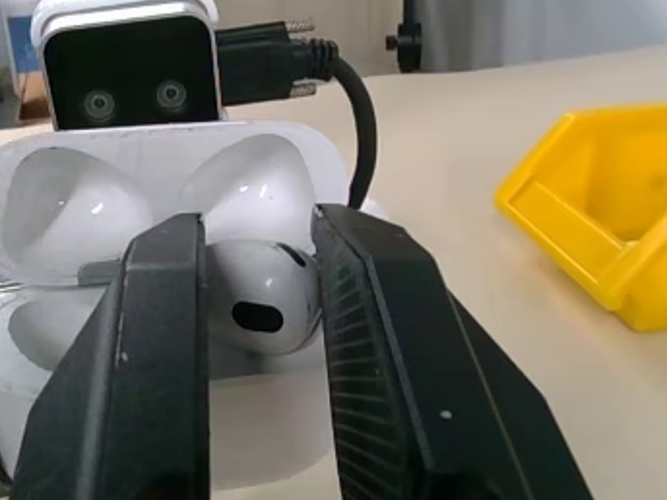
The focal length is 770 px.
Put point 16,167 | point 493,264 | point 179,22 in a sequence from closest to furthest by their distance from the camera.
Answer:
1. point 16,167
2. point 179,22
3. point 493,264

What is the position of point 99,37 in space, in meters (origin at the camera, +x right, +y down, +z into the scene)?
(-0.049, -0.045, 0.153)

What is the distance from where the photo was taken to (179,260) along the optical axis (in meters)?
0.077

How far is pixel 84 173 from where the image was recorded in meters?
0.128

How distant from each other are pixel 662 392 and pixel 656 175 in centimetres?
17.7

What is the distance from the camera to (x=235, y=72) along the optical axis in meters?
0.175

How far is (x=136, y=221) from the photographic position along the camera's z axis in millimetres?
127

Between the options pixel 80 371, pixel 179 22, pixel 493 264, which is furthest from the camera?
pixel 493 264

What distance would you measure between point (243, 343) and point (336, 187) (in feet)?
0.110

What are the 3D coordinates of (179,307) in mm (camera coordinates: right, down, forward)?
(-14, 5, 71)

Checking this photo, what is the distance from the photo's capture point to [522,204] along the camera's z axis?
436 millimetres

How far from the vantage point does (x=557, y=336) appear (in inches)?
14.18

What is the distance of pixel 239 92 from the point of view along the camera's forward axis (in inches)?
7.06

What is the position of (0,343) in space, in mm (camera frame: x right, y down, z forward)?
(-49, 14, 108)

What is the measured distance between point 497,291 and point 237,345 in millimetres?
310

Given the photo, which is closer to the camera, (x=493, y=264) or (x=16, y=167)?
(x=16, y=167)

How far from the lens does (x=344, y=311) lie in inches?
3.17

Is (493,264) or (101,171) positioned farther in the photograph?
(493,264)

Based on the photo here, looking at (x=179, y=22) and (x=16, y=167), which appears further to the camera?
(x=179, y=22)

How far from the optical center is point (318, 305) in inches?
3.88

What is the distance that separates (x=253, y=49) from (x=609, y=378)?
0.228 meters

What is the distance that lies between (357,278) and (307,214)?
0.035 meters

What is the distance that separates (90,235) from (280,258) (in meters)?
0.044
